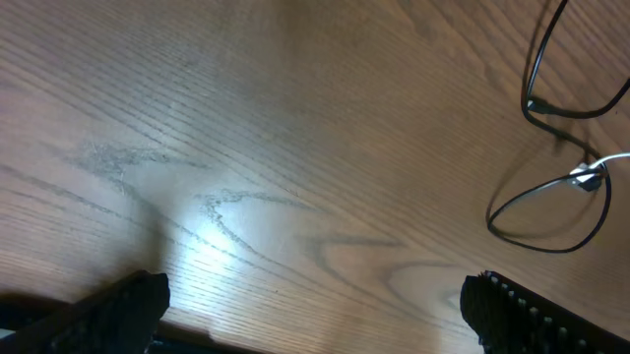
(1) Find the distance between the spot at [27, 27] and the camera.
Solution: 8.5 in
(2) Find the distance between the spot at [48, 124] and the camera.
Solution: 9.6 in
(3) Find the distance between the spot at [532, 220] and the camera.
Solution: 14.7 in
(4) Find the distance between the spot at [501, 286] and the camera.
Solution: 3.3 in
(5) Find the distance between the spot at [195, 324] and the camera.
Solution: 13.7 in
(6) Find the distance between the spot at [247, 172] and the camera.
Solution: 11.3 in
